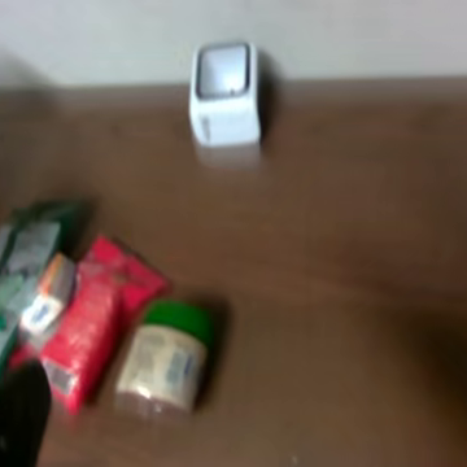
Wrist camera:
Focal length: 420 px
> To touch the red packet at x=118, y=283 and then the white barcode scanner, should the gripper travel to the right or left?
right
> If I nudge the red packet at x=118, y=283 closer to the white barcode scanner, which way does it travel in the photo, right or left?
right
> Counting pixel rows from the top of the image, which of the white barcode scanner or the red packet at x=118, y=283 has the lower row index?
the white barcode scanner
